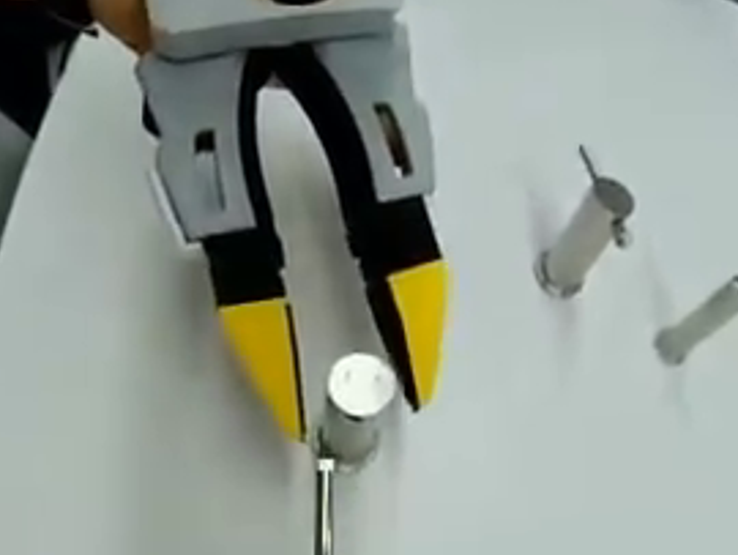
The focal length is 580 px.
farther from viewpoint the point at [353, 509] vs the point at [83, 138] ... The point at [83, 138].
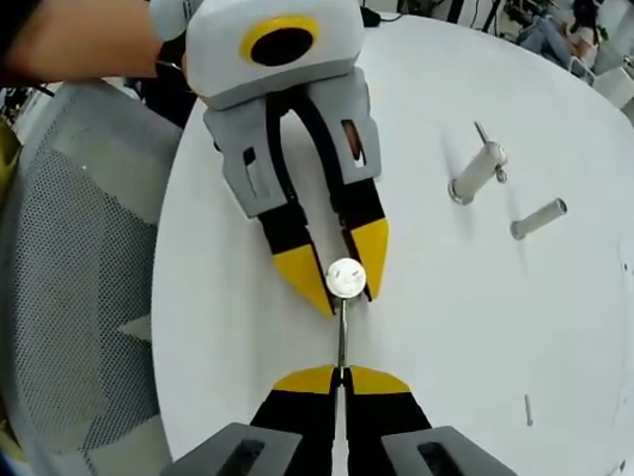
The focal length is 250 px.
farther from viewpoint the metal pin at [345, 278] vs the point at [546, 340] ... The point at [546, 340].
